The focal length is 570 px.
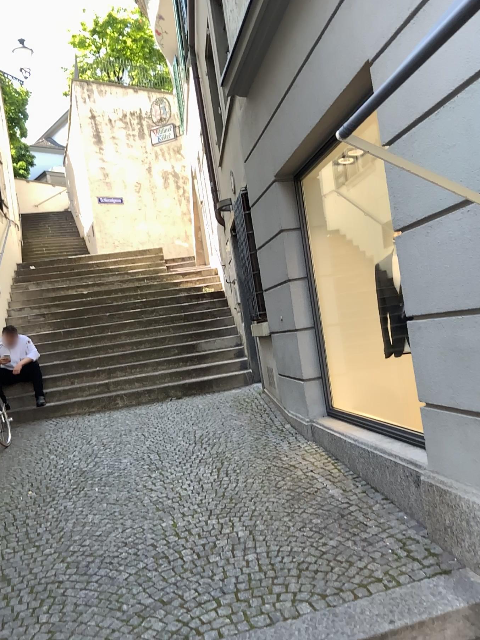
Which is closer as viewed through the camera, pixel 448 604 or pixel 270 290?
pixel 448 604

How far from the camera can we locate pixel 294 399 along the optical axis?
16.1 feet

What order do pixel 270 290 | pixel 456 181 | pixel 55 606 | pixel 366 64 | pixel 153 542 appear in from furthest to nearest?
pixel 270 290
pixel 153 542
pixel 366 64
pixel 55 606
pixel 456 181

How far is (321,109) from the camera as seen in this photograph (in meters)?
3.33

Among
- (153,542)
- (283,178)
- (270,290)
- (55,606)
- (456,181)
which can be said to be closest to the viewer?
(456,181)

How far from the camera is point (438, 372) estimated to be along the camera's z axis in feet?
8.01

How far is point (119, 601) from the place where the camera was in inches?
98.0

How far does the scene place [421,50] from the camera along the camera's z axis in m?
1.02

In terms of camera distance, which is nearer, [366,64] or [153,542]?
[366,64]

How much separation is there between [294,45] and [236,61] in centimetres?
95

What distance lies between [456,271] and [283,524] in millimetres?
1633

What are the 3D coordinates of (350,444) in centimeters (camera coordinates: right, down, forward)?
(70, 79, 360)

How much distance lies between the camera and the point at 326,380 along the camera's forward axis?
4.50 meters

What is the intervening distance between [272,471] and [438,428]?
1.64 meters

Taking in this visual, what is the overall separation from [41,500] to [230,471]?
133 cm

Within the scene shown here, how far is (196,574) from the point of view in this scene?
2.63m

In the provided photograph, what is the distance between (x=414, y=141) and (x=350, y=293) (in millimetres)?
2282

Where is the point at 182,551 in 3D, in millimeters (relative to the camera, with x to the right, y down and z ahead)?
(-290, 1172, 2887)

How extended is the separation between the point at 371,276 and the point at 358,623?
302cm

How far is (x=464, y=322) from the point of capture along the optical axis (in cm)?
220

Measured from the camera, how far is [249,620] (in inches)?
86.6

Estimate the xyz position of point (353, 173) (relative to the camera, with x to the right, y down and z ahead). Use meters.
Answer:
(0.90, -1.17, 4.54)
